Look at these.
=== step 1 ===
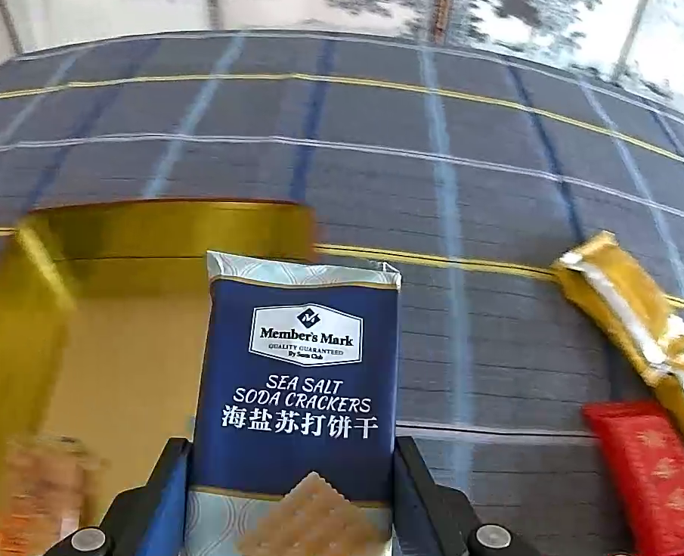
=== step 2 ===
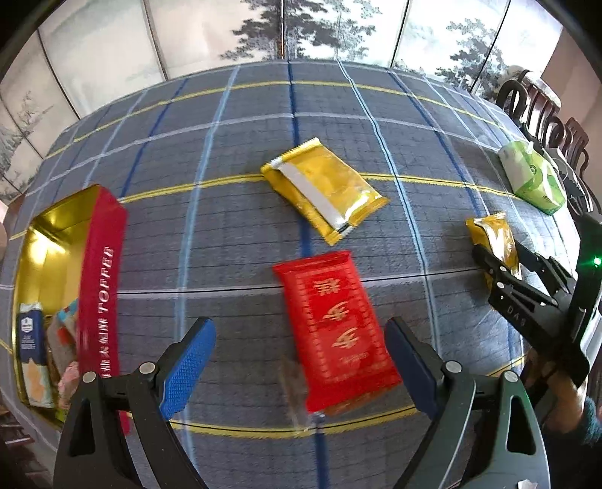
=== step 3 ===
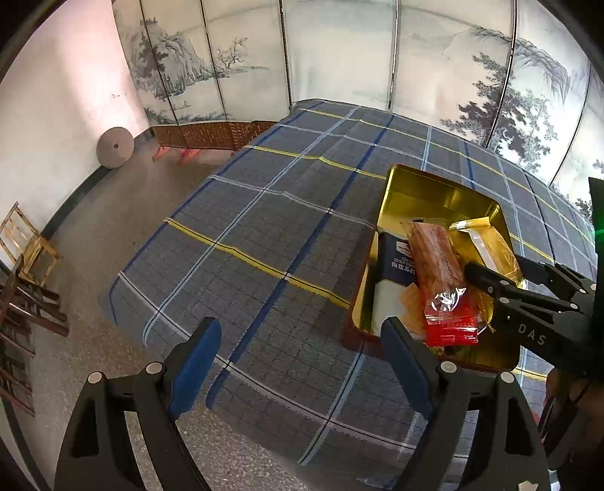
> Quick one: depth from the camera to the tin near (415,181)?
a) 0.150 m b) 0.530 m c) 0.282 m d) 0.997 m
c
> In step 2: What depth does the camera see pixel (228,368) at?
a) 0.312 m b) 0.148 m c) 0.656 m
b
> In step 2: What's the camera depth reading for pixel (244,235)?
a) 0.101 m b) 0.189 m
b
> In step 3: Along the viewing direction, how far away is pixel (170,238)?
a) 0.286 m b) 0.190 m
a
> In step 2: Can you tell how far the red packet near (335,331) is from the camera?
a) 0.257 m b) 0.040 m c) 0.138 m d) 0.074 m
c
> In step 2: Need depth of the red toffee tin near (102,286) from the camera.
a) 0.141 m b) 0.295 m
a
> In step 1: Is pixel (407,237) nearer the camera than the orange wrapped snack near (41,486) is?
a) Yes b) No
b
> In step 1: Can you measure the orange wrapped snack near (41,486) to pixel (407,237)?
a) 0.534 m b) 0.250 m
b
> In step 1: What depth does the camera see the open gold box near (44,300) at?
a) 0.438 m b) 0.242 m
b
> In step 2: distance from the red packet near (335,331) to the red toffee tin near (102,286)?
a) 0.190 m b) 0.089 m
a
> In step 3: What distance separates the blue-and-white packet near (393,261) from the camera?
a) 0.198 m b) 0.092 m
a
